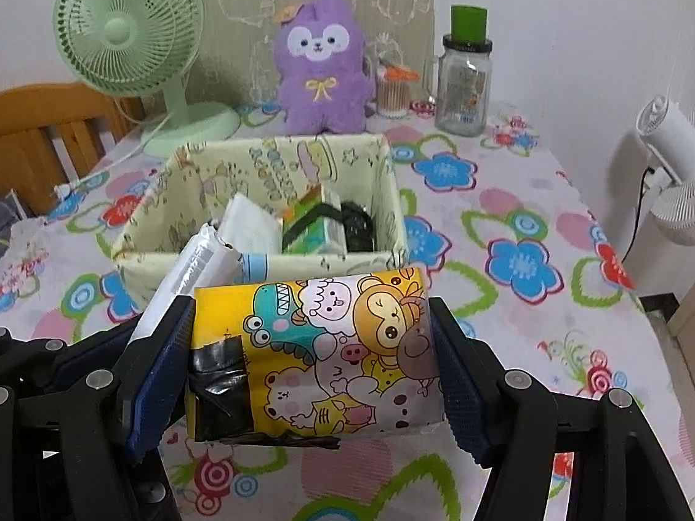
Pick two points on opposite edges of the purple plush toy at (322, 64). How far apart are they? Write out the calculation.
Real span ≈ 12.9 cm
Edges: (276, 68), (363, 62)
Span in the image = √((363 - 276)² + (68 - 62)²) = 87 px
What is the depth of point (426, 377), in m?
0.093
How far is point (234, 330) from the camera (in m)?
0.105
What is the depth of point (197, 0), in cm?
40.4
